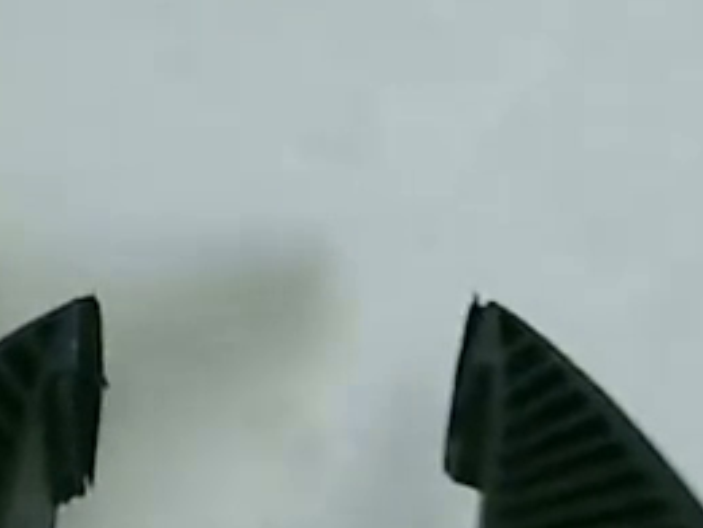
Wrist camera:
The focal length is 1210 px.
1. From the camera, how far is the spot at pixel (583,464)?
[a] 15 in
[b] 8 in
[c] 4 in
[c]
2. Range to the spot at pixel (408,270)?
[a] 3 in
[b] 13 in
[c] 1 in
[d] 6 in
[d]
3. Camera-to-spot at pixel (181,421) range?
[a] 9 in
[b] 4 in
[c] 6 in
[d] 12 in
[c]
